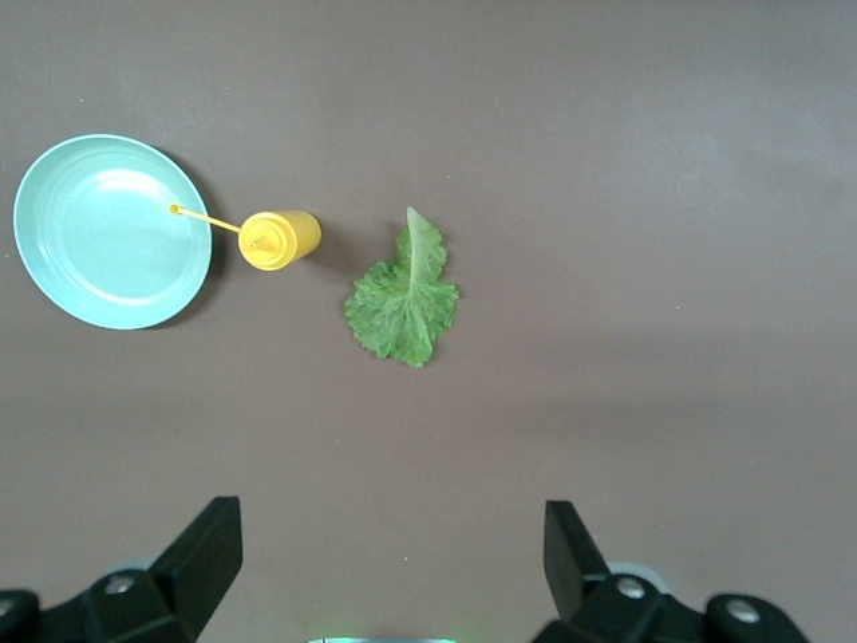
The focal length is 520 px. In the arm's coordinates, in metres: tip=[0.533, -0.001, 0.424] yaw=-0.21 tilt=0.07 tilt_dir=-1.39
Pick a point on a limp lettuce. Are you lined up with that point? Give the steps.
Limp lettuce: pixel (405, 296)
Going straight down, the gripper lands at: (407, 310)
Offset right in the picture ≈ -0.002 m
Offset up in the picture ≈ 0.016 m
Picture right, in the arm's axes = (cos(yaw), sin(yaw)) = (cos(-0.21), sin(-0.21)) = (0.978, -0.208)
Picture up, in the arm's axes = (-sin(yaw), cos(yaw)) = (0.208, 0.978)
Move = offset right × picture right + offset up × picture up = -0.002 × (0.978, -0.208) + 0.016 × (0.208, 0.978) = (0.001, 0.016) m
New position = tip + move = (0.533, -0.001) + (0.001, 0.016) = (0.534, 0.015) m
Distance to move = √(0.001² + 0.016²) = 0.016 m
Lined up (within 0.02 m)? 0.016 < 0.02, so yes
